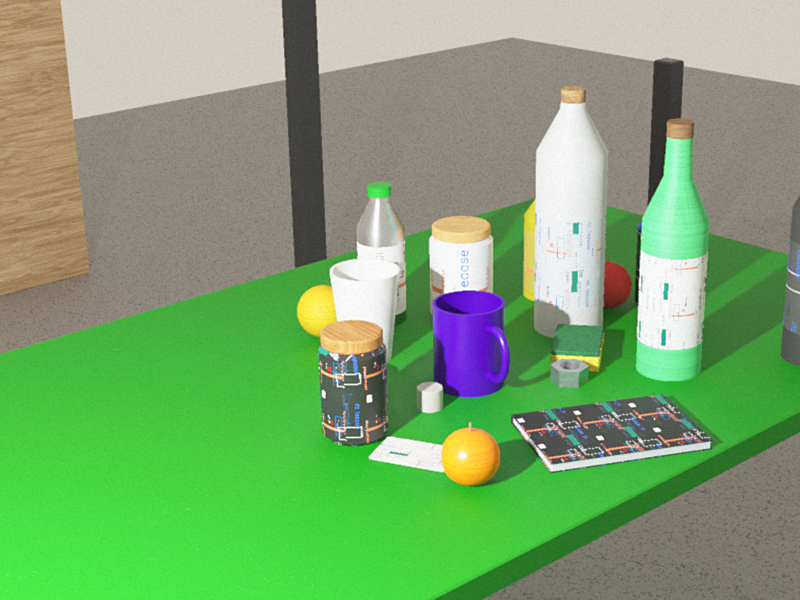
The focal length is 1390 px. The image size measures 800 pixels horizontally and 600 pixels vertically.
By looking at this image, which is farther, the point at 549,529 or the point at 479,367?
the point at 479,367

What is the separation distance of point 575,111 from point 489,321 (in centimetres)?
29.6

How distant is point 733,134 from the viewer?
566.5 centimetres

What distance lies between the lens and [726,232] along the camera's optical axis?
4.47 meters

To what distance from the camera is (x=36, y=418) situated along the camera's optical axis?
157.2cm

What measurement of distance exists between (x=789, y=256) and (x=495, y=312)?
0.37 meters

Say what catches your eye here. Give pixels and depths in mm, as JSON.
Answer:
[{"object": "cylinder", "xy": [429, 397], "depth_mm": 1556}, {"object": "jar", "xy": [353, 382], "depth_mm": 1456}]

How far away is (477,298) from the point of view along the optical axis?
5.381 feet

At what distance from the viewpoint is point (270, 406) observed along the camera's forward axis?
5.212 feet

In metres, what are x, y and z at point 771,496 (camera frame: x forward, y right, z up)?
(2.847, 0.760, -0.402)

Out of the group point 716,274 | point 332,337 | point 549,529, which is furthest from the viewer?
point 716,274

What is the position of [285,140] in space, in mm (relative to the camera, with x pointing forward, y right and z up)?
(5728, -471, 656)

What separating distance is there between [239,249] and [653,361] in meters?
2.91

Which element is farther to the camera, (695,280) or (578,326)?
(578,326)

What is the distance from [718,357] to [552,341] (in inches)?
8.07

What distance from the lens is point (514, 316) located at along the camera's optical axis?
1836 millimetres

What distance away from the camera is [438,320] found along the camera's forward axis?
1588 millimetres

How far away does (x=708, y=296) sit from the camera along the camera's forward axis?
189.0 cm
